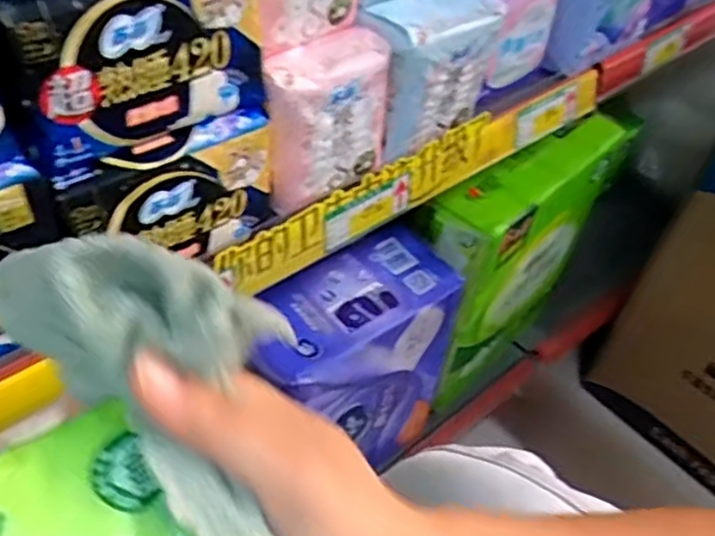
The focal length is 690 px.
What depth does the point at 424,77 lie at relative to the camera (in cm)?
48.8

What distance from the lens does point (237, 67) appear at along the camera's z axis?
15.37 inches

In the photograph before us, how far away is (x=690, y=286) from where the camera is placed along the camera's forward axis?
2.794 ft

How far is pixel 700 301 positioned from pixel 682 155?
0.332 metres

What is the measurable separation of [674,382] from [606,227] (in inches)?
15.20

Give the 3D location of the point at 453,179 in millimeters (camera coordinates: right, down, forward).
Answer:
(83, -77, 598)

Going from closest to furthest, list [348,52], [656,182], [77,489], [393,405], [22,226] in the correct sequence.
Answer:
[77,489]
[22,226]
[348,52]
[393,405]
[656,182]

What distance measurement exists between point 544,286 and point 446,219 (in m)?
0.281

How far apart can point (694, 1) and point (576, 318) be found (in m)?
0.554

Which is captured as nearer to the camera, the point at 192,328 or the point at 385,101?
the point at 192,328

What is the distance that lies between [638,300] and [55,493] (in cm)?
87.2

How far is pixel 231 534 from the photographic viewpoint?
0.198 meters

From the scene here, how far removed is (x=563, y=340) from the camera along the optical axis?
1.176 m

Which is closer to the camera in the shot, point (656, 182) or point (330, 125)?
point (330, 125)

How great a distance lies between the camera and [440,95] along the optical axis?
515 mm

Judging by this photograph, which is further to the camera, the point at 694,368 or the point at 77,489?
the point at 694,368

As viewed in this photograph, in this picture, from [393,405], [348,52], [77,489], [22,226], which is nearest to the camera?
[77,489]

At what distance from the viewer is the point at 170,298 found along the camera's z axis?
0.215 m

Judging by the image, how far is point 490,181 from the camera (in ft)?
2.245

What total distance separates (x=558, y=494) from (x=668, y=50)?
546 millimetres

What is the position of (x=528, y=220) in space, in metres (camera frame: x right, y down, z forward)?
(0.169, -0.047, 0.687)

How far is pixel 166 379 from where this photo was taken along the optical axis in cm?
20.4

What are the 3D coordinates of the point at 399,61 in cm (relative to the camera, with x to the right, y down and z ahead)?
(2.9, -14.2, 46.9)
